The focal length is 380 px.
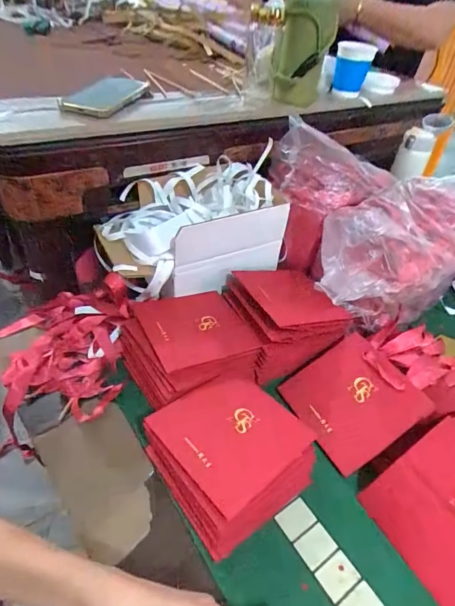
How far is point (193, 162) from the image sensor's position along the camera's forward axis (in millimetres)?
600

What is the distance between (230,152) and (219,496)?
510 millimetres

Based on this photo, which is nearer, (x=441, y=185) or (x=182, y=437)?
(x=182, y=437)

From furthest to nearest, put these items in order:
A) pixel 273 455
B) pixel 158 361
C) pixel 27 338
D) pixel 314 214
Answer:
pixel 314 214 → pixel 27 338 → pixel 158 361 → pixel 273 455

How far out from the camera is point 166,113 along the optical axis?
0.599 metres

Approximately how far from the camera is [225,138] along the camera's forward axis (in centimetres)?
62.0

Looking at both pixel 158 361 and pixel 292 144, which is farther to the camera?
pixel 292 144

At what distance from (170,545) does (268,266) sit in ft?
1.347

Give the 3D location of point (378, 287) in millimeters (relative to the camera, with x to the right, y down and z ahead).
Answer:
(193, -20, 485)

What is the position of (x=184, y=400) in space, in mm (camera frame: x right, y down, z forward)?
(-52, 118, 457)

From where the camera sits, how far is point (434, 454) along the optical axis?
405 millimetres

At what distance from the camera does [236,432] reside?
427 millimetres

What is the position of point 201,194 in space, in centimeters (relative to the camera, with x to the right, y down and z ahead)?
(-4.4, -18.3, 63.8)

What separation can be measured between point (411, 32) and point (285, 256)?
725 mm

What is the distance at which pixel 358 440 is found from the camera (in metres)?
0.462

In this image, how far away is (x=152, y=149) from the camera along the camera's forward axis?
58.0cm

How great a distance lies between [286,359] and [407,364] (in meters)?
0.158

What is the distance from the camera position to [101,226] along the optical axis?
56.9cm

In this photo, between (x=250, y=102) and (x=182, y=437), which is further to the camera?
(x=250, y=102)

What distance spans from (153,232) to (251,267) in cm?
16.4

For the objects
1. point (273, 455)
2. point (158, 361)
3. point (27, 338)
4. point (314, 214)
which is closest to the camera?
point (273, 455)

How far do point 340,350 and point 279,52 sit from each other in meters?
0.497

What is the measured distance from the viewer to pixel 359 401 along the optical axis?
19.02 inches
